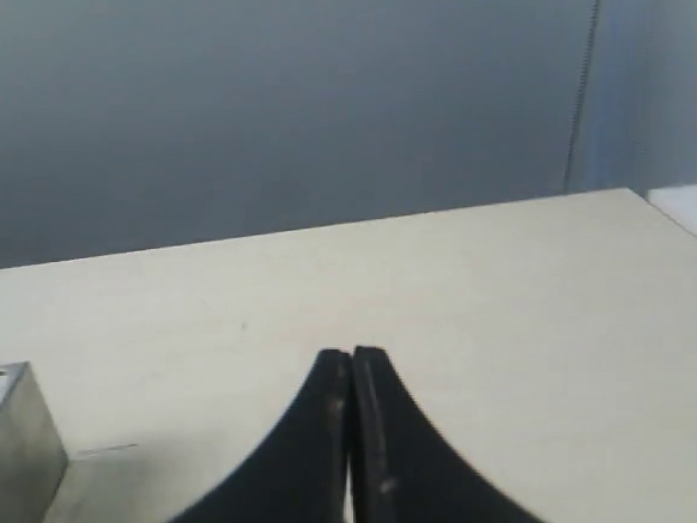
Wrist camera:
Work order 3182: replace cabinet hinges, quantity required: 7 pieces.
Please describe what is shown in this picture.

The picture shows a pale, largely empty tabletop in front of a grey-blue background, with dark gripper fingers at the bottom and part of a metallic-looking object at the lower left.

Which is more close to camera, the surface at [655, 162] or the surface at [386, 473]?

The surface at [386, 473]

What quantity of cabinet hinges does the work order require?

7 pieces

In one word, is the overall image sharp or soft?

Soft

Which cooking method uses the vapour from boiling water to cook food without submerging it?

Steaming

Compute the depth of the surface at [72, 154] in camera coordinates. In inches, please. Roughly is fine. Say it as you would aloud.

Thirty-six inches

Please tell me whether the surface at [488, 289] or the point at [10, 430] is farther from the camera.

The surface at [488, 289]

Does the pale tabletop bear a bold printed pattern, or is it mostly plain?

Mostly plain

